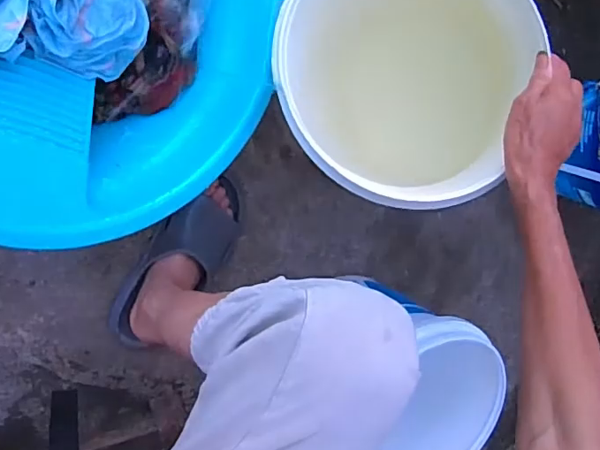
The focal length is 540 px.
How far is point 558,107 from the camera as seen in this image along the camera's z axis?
42.7 cm

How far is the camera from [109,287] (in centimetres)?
67.7

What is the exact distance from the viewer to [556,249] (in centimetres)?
39.0

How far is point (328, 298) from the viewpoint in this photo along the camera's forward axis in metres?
0.343

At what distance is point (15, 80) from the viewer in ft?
1.338

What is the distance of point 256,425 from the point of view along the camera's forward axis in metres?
0.347

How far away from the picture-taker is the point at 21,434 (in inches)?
26.70
